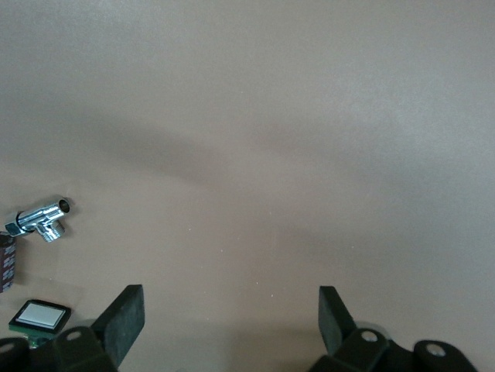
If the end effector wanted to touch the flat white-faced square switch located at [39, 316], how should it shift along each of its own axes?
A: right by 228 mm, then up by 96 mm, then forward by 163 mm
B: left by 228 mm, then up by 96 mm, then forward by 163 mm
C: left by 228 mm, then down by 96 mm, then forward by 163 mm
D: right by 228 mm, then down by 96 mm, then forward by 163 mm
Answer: C
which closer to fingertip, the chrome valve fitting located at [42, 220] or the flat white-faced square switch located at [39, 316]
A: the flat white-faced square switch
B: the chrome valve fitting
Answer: B
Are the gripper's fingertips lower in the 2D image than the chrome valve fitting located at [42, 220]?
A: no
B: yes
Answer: B
